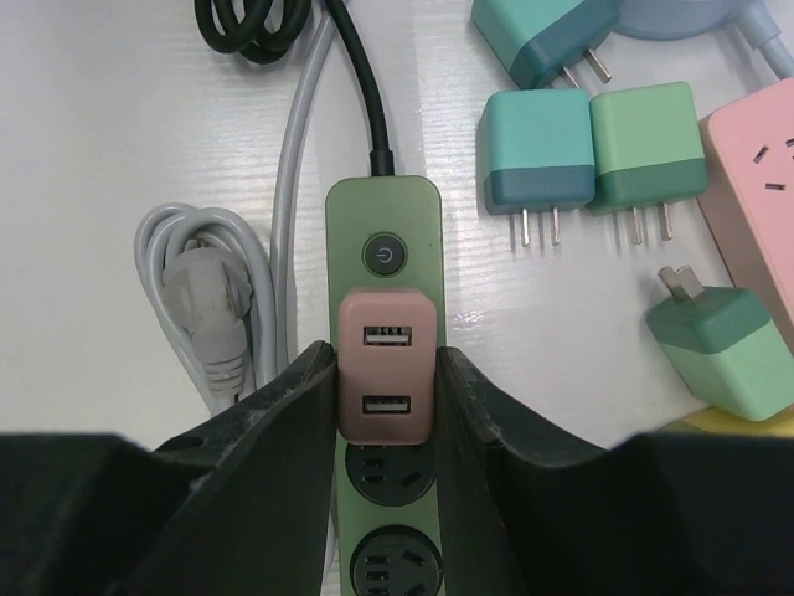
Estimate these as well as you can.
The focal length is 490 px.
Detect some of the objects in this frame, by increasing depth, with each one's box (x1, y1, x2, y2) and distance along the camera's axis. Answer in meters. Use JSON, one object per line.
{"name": "green charger plug", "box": [646, 267, 794, 421], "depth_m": 0.174}
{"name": "pink power strip", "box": [698, 79, 794, 353], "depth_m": 0.187}
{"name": "green charger plug", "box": [588, 82, 707, 245], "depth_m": 0.187}
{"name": "light blue plastic object", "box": [471, 0, 619, 89], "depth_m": 0.188}
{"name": "green power strip", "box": [326, 176, 445, 596], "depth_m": 0.188}
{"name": "light blue plastic object", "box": [476, 89, 596, 215], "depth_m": 0.189}
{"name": "yellow object", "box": [679, 407, 794, 437], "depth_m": 0.198}

